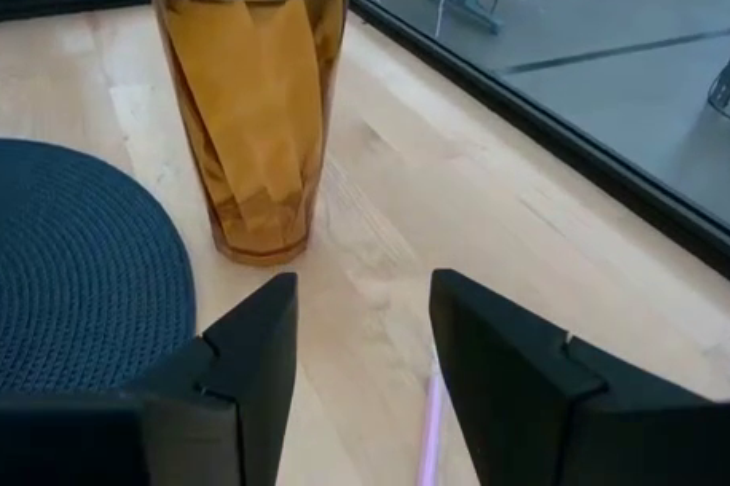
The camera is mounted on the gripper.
**Question:** The thin pink stick at (431, 423) right of the gripper?
**Answer:** yes

**Question:** How far to go forward till I'm level with the thin pink stick at (431, 423)? Round it.
**Answer:** 3 inches

**Question:** Which way should the end effector shift to line up with the amber cup at (251, 90), left or right?
**Answer:** left

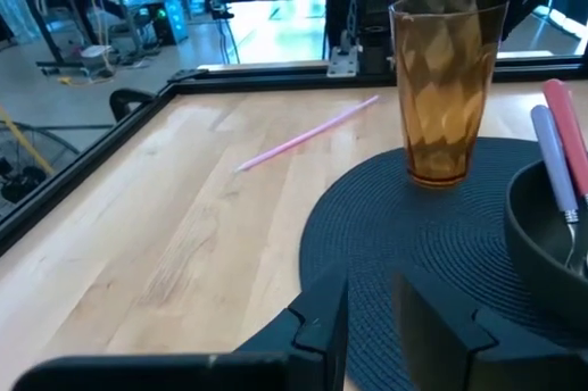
**Question:** The pink straw at (308, 135) right of the gripper?
**Answer:** no

**Question:** How far to go forward till I'm level with the pink straw at (308, 135)? Round it.
**Answer:** 16 inches

